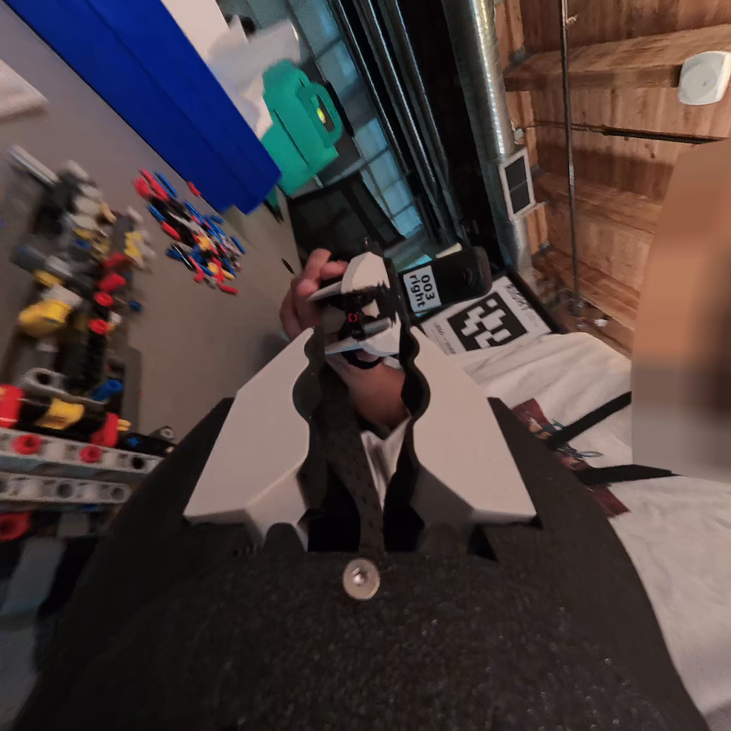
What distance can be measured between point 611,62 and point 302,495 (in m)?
3.76

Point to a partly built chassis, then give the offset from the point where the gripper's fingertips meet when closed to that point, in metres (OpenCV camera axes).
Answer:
(71,455), offset (-0.095, 0.043, -0.054)

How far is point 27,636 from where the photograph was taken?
0.283 feet

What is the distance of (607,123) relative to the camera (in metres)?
2.94

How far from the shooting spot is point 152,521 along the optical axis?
0.201ft

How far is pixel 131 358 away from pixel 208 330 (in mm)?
91

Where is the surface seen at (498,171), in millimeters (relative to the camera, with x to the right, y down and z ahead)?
(1498, -2190, 3462)

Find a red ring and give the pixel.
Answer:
(352, 318)

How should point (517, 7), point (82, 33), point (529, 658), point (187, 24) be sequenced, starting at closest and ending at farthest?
point (529, 658), point (82, 33), point (187, 24), point (517, 7)

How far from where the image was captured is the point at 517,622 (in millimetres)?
45

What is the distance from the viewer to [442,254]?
3.88 m

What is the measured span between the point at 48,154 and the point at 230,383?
0.596 feet

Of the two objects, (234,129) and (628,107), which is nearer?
(234,129)

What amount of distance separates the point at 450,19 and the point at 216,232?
3.96 meters

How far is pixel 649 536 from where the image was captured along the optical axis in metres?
0.26

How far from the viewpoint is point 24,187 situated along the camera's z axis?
0.15 meters

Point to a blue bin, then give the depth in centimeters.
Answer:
(158, 99), 30.9 centimeters

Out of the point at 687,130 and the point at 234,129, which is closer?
the point at 234,129

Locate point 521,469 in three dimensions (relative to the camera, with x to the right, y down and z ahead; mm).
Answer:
(37, 25, 72)

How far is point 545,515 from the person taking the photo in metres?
0.06
